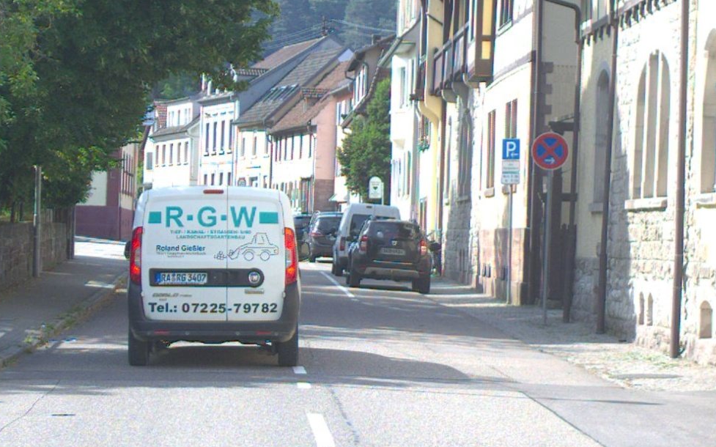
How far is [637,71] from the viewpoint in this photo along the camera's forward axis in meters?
37.7

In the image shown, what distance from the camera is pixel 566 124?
160 ft

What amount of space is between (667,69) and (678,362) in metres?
6.11

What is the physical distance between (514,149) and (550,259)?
24.7 feet

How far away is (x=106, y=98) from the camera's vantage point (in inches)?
1631

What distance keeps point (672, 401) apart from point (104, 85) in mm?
18009

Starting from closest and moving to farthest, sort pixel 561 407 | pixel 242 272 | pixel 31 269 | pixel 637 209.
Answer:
pixel 561 407, pixel 242 272, pixel 637 209, pixel 31 269

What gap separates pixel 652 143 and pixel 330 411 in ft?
54.1

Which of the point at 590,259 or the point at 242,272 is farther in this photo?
the point at 590,259

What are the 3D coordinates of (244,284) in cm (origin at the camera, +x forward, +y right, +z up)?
(2475, -112, -60)

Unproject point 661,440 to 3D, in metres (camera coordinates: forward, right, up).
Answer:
(18.51, 2.22, -1.58)

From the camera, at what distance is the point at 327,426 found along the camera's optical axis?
60.8ft

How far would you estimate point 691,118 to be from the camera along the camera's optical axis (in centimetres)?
3303

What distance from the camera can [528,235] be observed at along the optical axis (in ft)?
170

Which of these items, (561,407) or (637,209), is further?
(637,209)

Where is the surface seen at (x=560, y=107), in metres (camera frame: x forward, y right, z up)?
(48.72, 3.89, 2.22)

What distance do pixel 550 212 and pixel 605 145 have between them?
848cm

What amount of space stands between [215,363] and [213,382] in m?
2.90

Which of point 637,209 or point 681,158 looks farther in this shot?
point 637,209

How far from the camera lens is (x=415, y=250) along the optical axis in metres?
56.2

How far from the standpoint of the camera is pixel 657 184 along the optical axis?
35.3m

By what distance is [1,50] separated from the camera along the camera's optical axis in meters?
24.6

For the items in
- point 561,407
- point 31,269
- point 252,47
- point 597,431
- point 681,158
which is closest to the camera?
point 597,431
